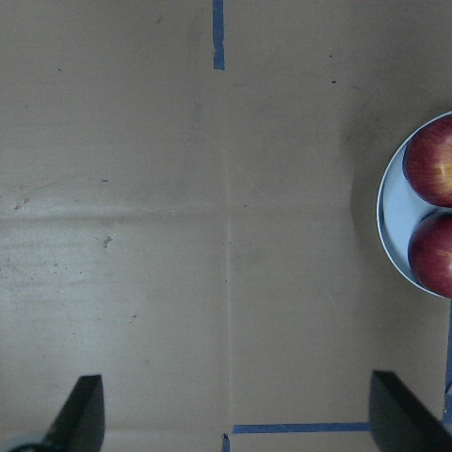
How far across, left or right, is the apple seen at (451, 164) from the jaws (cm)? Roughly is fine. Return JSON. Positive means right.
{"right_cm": 19}

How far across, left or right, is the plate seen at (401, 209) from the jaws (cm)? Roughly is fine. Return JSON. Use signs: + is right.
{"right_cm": 18}

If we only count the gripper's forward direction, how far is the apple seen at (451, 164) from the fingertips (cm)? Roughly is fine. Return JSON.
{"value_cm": 20}

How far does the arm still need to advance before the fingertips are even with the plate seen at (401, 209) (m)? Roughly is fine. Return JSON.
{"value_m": 0.26}

